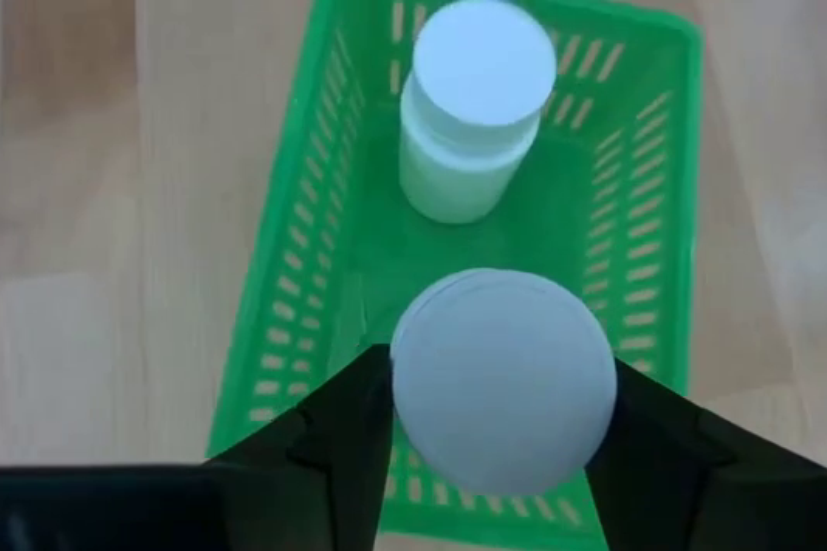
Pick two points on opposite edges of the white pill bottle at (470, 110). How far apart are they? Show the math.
Actual span ≈ 3.6 cm
Edge pixels: (404, 89), (534, 132)
Span in the image = √((534 − 404)² + (132 − 89)²) = 137 px
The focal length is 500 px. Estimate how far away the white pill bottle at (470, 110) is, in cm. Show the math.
Distance = focal length × actual span / span in the image = 500 × 3.6 / 137 = 13.1 cm
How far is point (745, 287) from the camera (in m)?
0.199
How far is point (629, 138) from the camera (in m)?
0.175
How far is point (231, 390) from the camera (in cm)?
12.2
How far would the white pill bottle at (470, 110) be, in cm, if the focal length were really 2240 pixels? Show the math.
Distance = focal length × actual span / span in the image = 2240 × 3.6 / 137 = 58.9 cm
